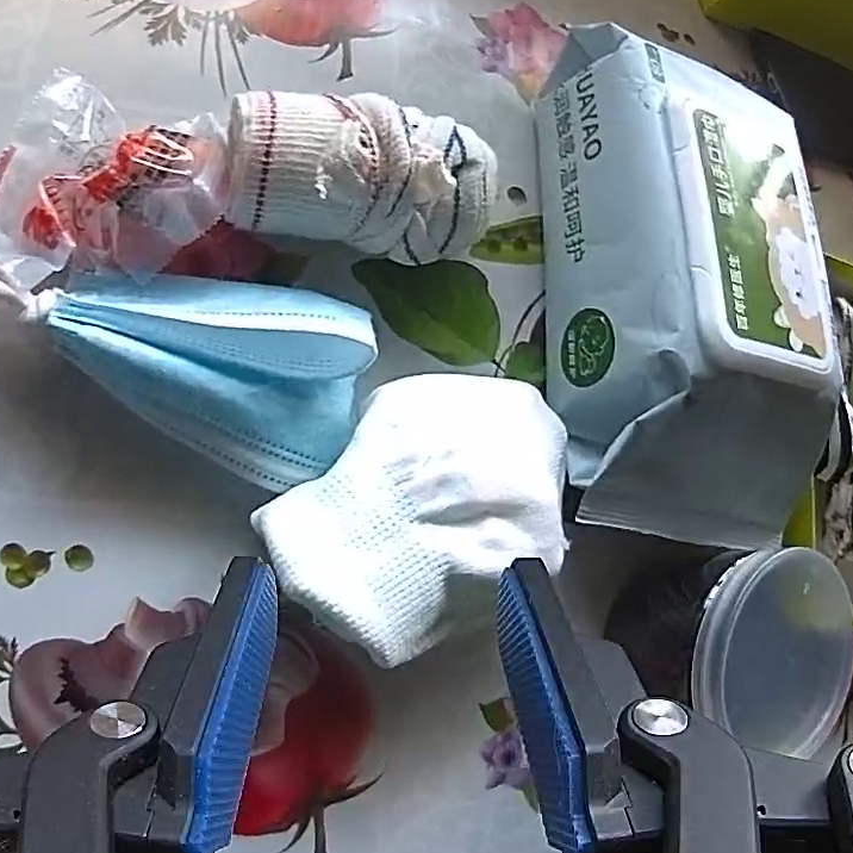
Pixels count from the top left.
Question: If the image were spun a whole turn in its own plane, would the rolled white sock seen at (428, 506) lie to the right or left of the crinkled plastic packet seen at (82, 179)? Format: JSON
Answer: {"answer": "right"}

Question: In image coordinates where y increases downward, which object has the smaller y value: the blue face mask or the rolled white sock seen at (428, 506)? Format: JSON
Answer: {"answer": "the blue face mask"}

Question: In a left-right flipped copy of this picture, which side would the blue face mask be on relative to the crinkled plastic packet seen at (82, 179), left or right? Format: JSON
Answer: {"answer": "left"}

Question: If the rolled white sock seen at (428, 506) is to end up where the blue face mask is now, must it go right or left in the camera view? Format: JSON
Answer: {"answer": "left"}

